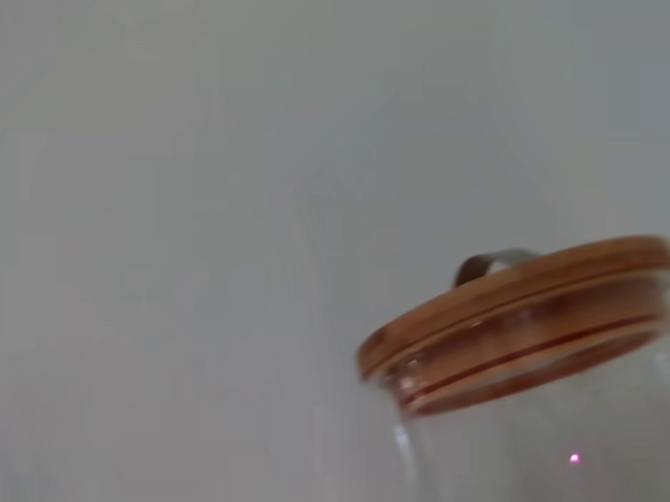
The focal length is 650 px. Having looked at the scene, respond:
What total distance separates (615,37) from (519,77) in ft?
0.21

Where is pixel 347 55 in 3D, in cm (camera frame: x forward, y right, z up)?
(50.2, 1.0, 15.1)

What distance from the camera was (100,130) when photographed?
54.0cm

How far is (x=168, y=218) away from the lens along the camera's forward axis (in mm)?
495

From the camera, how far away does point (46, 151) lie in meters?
0.55

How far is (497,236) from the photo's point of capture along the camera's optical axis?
0.43 m

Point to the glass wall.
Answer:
(525,456)

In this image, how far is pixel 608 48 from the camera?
438 millimetres

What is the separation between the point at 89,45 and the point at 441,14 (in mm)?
301

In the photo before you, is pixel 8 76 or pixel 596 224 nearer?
pixel 596 224

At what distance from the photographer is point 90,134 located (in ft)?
1.78

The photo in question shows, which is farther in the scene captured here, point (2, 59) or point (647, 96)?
point (2, 59)

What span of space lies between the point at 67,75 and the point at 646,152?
0.46m

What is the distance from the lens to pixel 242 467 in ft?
1.39

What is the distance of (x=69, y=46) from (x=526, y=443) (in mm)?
487

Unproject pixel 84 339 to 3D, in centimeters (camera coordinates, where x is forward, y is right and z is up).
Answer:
(48.1, -18.4, -6.5)

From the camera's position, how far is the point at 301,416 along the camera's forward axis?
1.386ft
